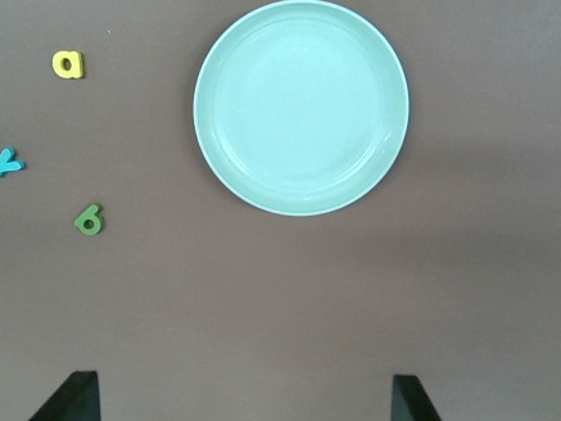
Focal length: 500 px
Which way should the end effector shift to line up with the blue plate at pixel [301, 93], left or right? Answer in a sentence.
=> Compared with the jaws, the blue plate at pixel [301, 93] is off to the right.
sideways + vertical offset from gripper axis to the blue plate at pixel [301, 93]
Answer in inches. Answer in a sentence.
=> Move the gripper 1.2 inches to the right and 5.1 inches up.
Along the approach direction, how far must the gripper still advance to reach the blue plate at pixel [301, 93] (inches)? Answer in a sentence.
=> In the pointing direction, the distance still to close between the jaws and the blue plate at pixel [301, 93] is 12.8 inches.
